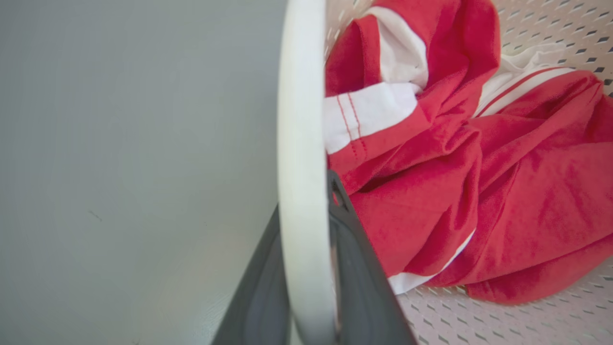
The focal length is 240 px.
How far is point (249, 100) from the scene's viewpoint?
190 mm

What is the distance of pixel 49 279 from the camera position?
169 mm

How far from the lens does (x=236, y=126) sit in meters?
0.190
